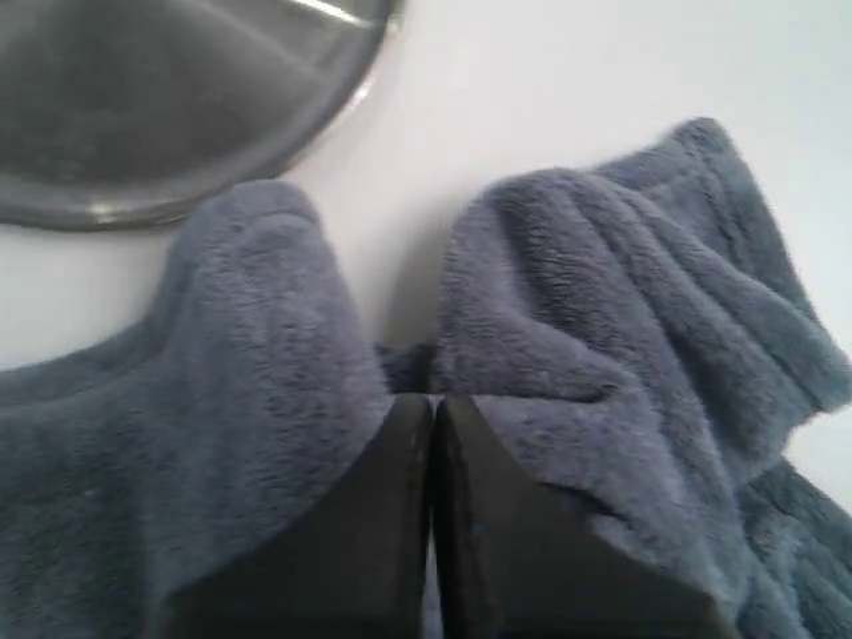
How far ahead of the fingertips is the towel near column 631, row 332, measured along the gripper's pointing direction in m? A rough figure will do. Leave out the unit.
0.09
Whether the towel near column 631, row 332 is to the gripper's right. Write 1 for yes and 0 for no.
1
